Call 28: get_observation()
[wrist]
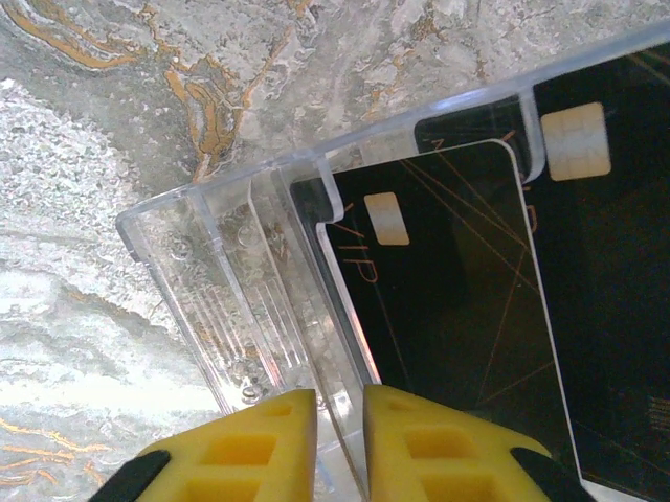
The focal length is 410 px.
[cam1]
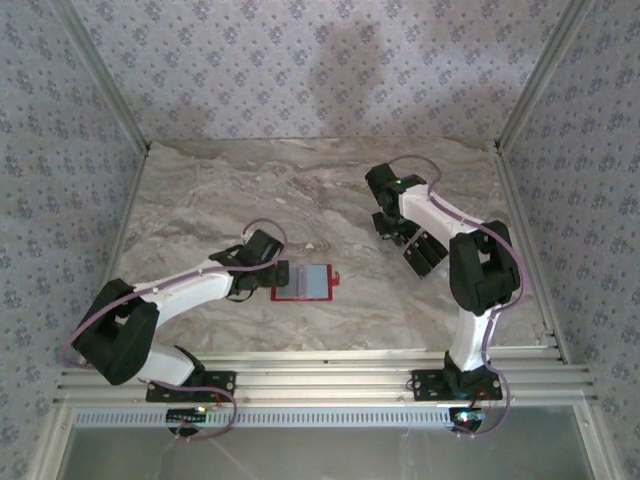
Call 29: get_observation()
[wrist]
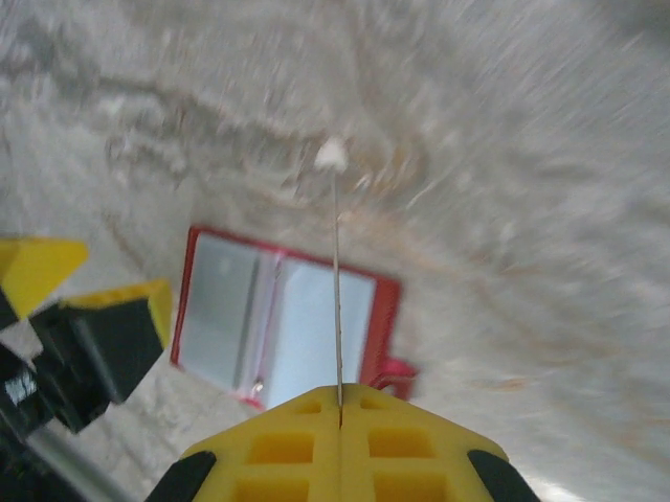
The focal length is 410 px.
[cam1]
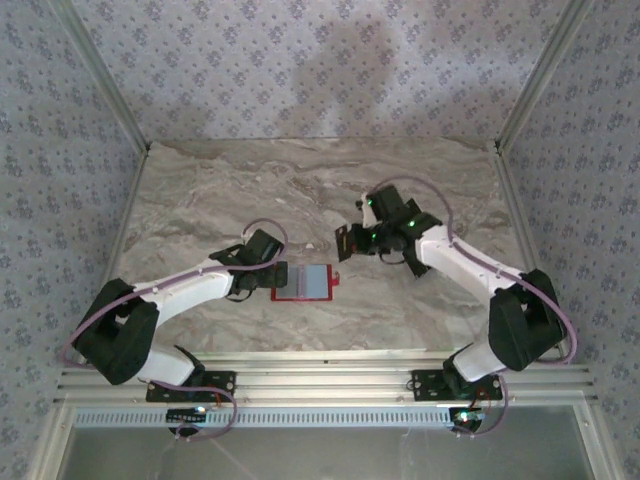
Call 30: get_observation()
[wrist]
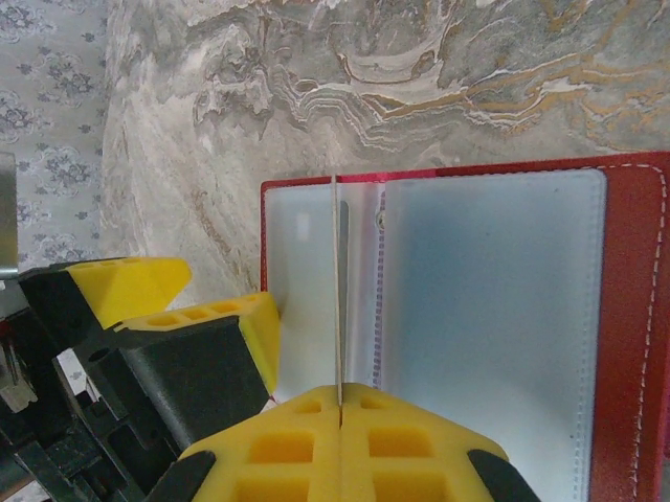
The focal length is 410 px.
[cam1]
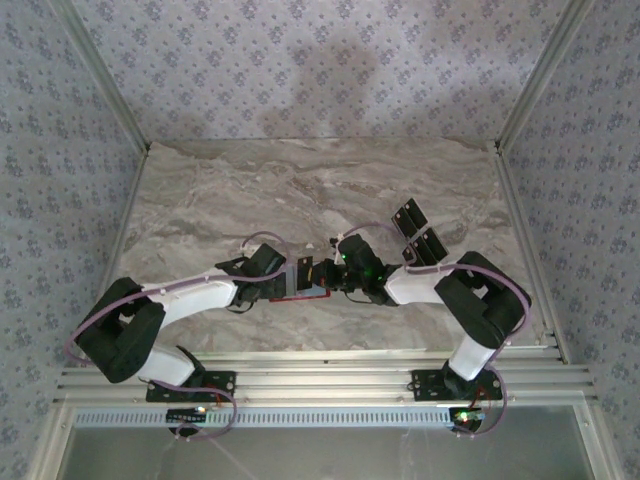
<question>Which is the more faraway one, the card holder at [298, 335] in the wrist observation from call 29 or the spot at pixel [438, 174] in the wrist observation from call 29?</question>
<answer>card holder at [298, 335] in the wrist observation from call 29</answer>
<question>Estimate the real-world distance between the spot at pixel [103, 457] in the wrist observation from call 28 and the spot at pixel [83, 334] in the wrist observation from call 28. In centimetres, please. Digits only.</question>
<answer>5.0</answer>
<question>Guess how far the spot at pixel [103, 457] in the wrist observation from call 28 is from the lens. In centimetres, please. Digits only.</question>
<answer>15.1</answer>
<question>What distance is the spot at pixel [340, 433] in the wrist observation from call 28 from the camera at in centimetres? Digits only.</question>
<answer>16.9</answer>
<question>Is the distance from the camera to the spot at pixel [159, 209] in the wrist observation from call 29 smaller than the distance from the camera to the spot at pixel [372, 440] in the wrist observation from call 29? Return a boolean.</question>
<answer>false</answer>
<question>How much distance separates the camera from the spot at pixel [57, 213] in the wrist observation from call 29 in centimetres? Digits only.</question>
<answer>38.7</answer>
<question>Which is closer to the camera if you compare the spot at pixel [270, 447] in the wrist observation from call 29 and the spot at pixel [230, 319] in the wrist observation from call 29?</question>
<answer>spot at pixel [270, 447] in the wrist observation from call 29</answer>
